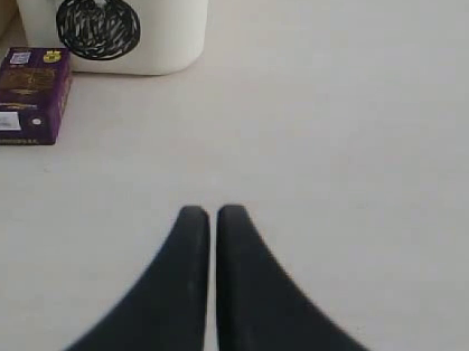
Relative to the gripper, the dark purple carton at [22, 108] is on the left.
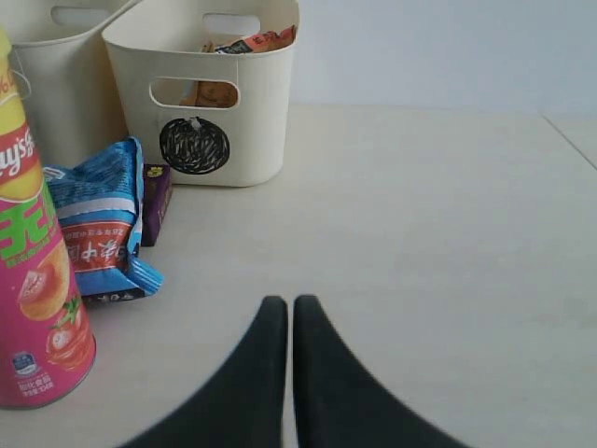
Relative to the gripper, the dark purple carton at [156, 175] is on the left.
